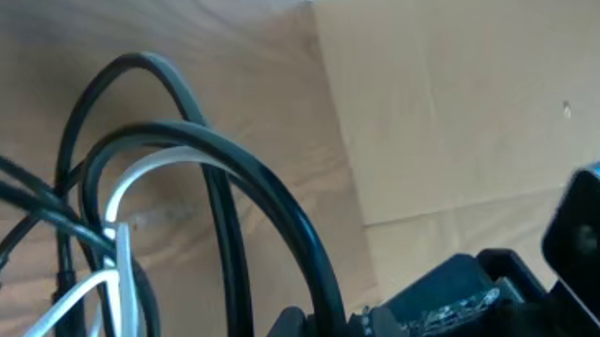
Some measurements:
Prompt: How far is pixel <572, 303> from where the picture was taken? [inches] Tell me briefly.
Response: The camera is separated from pixel <572, 303> by 6.6 in.

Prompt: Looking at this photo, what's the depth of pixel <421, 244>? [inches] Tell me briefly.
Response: The distance from the camera to pixel <421, 244> is 35.3 in.

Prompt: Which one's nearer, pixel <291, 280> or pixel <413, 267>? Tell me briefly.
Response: Of pixel <413, 267> and pixel <291, 280>, the one nearer the lens is pixel <291, 280>.

